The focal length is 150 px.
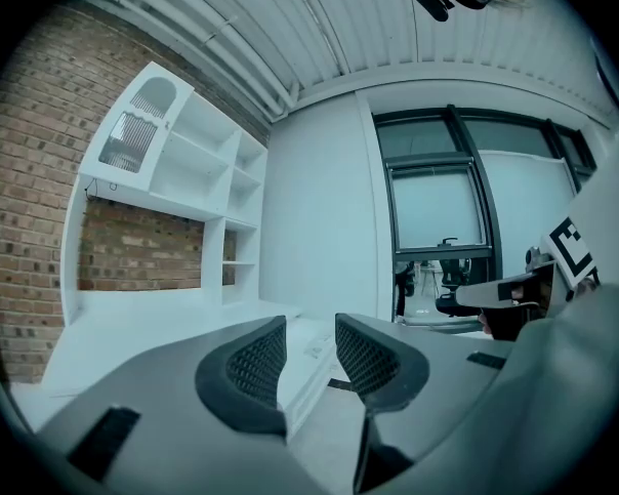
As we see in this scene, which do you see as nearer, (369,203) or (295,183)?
(369,203)

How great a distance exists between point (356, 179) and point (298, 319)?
3.432 ft

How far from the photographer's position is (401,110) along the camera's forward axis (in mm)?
1209

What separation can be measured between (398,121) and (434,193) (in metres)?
0.935

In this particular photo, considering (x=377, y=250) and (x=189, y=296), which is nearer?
(x=189, y=296)

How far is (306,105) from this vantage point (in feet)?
4.367

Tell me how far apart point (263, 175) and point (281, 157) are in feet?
1.726

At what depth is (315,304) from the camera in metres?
1.132

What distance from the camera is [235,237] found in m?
1.149

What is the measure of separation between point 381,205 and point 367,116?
89.8 centimetres

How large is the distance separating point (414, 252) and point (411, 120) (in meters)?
1.494

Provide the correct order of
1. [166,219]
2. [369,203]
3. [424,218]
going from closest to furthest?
[166,219] → [369,203] → [424,218]

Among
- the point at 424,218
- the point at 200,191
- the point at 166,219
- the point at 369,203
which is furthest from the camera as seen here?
the point at 424,218

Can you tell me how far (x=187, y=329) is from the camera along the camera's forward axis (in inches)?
17.24

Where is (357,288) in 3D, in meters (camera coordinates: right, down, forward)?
(0.327, 0.283, 1.024)

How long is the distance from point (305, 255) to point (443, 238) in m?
1.185

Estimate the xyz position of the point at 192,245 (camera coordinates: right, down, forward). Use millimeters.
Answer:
(-749, -9, 851)

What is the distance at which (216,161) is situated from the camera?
2.419ft

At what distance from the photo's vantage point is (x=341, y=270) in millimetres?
1080

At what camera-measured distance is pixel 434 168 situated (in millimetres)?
1111

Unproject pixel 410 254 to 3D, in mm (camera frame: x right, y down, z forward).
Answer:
(767, 58, 1059)

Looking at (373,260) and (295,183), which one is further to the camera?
(295,183)

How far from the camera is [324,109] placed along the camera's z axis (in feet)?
4.226
